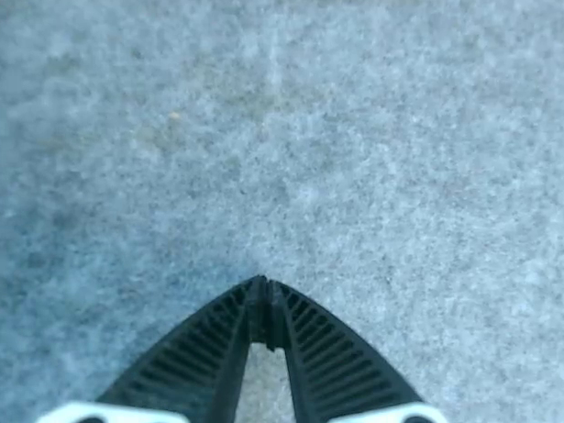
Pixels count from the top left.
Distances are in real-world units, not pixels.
The estimated distance from the point at 537,143 to the point at 558,390 is eight centimetres.
By my estimate, the point at 558,390 is thirteen centimetres from the camera.
The vector from the point at 76,396 to the point at 458,348 has a length of twelve centimetres.
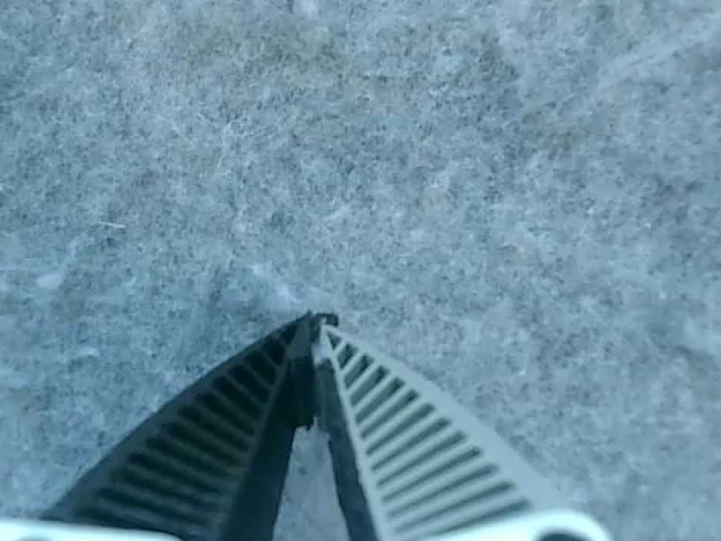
The estimated distance from the point at 8,164 to the point at 484,492 is twelve centimetres.
By my estimate, the point at 8,164 is fifteen centimetres from the camera.
The vector from the point at 64,312 to the point at 387,376 has a length of eight centimetres.
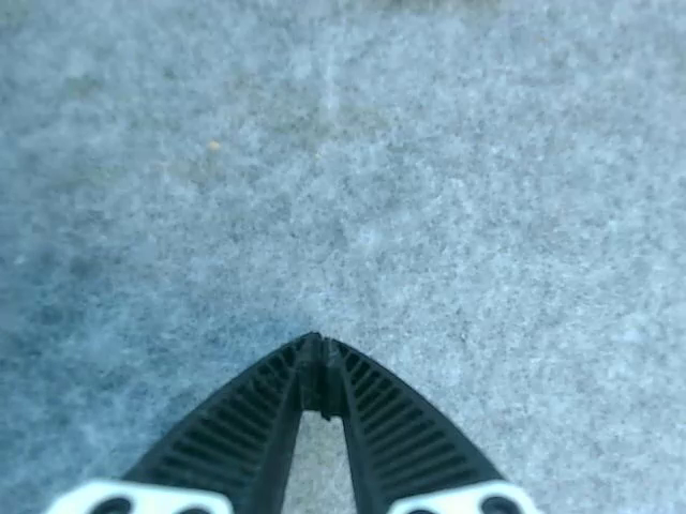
The estimated distance from the point at 655,306 to the point at 195,273 is thirteen centimetres.
By my estimate, the point at 276,136 is thirteen centimetres from the camera.
The vector from the point at 323,80 to the point at 69,242 has a length of eight centimetres.
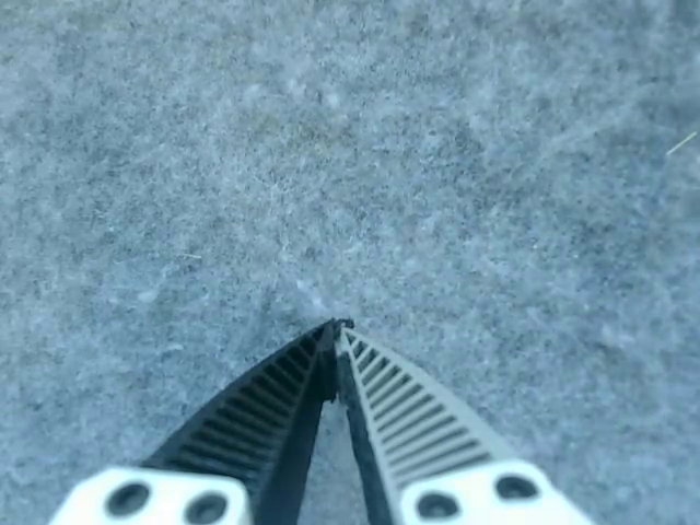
The estimated distance from the point at 651,223 to the point at 391,19 is nine centimetres.
By my estimate, the point at 352,334 is twelve centimetres from the camera.
The vector from the point at 623,359 to the point at 586,206 has a length of four centimetres.
